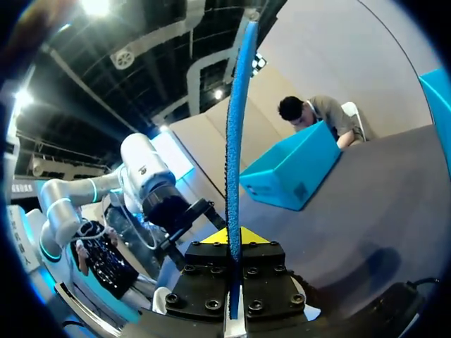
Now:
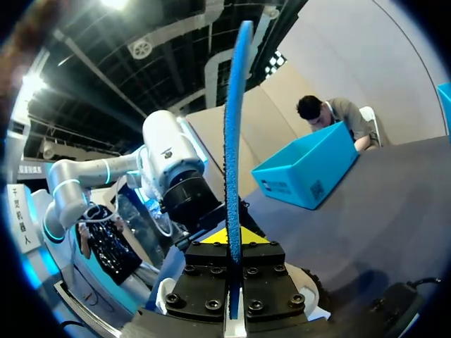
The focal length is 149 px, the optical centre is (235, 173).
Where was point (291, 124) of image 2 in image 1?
[275, 125]
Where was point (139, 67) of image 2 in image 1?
[122, 78]
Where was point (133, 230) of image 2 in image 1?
[127, 243]
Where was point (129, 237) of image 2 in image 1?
[123, 251]
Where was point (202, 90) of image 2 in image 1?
[185, 97]
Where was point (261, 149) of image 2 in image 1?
[245, 153]
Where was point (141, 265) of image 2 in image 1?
[139, 277]
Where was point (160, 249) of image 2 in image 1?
[155, 260]
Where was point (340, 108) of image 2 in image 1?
[321, 107]
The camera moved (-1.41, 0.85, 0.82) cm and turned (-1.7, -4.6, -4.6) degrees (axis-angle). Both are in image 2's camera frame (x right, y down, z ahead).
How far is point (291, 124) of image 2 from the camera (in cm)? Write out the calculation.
Match in image 1: (275, 125)
Lens distortion: too large to triangulate
Estimated depth ~ 234.3 cm
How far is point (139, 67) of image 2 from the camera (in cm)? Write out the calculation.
Match in image 1: (122, 78)
Lens distortion: too large to triangulate
Estimated depth ~ 274.8 cm
